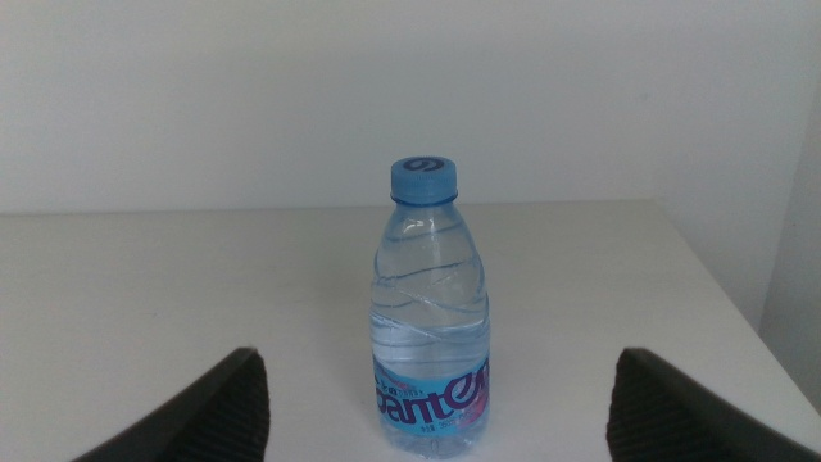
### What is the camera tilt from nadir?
64 deg

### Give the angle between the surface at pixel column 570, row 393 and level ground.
0 deg

